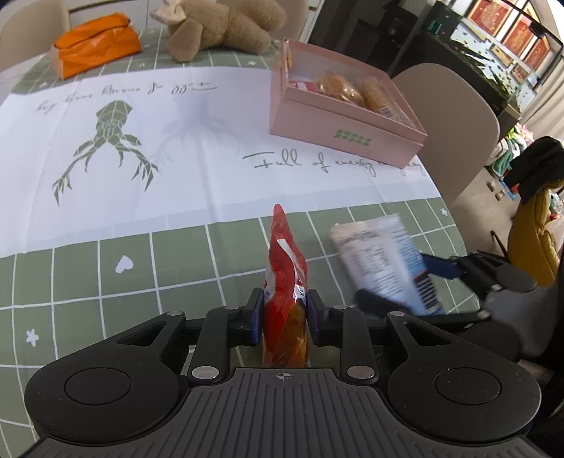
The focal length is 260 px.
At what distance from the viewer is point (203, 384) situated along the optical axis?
0.187 ft

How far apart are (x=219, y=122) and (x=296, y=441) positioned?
30.8 cm

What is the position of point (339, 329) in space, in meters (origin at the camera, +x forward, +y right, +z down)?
(0.099, 0.023, 0.038)

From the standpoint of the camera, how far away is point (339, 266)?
23.2 centimetres

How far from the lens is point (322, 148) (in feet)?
1.021

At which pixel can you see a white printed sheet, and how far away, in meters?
[140, 140], 0.240 meters

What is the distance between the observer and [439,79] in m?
0.584

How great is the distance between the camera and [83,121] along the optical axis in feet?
0.759

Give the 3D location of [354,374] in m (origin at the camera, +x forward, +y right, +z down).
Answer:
(0.060, 0.019, 0.037)

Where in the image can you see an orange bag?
(94, 42)

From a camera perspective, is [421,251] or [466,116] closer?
[421,251]

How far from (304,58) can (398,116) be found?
7.28 inches

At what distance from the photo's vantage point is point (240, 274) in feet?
0.663

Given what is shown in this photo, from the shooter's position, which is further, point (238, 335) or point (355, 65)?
point (355, 65)

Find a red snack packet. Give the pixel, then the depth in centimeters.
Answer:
(286,282), 13.5 centimeters

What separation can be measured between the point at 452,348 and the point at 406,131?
296mm

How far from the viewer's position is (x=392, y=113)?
1.039 feet

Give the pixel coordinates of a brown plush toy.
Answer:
(221, 25)

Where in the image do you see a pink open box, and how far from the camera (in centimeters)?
(338, 127), 28.6 centimeters

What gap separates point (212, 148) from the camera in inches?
10.26

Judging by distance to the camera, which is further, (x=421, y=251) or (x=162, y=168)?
(x=421, y=251)

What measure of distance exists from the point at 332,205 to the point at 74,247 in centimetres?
24.6
